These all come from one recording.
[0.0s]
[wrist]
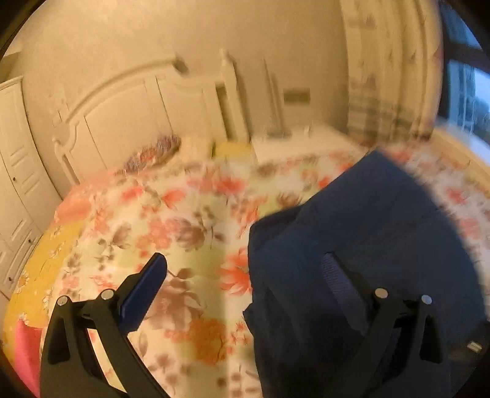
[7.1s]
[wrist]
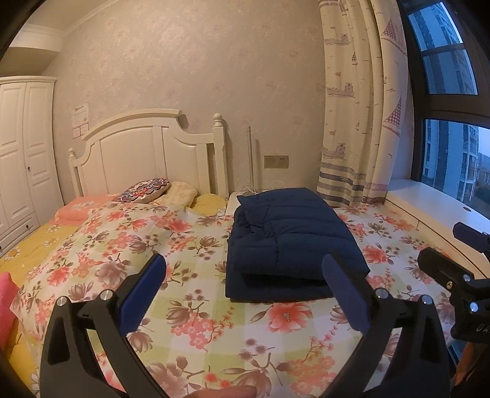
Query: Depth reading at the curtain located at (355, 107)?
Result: 80.7 cm
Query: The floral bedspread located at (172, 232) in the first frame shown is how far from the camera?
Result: 27.6 cm
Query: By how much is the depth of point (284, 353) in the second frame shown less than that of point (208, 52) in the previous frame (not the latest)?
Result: 62.5 cm
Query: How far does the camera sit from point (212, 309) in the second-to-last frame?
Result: 20.3 cm
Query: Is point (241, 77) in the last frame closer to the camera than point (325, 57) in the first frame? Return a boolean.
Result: False
